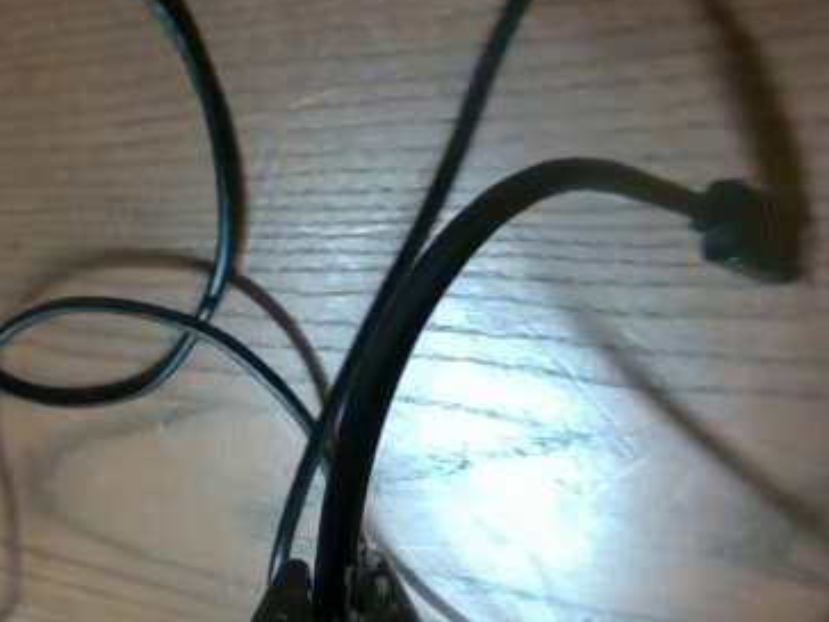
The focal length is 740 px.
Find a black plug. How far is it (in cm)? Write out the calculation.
Position in the image: (750, 228)
Endpoints: (701, 211), (801, 251)
Apparent size = √((801 − 701)² + (251 − 211)²) = 108 px
True size ≈ 2.2 cm
Depth = focal length × true size ÷ apparent size = 740 × 2.2 ÷ 108 = 15.1 cm
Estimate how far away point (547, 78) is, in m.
0.16
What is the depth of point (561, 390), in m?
0.19
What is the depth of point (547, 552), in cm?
21.5
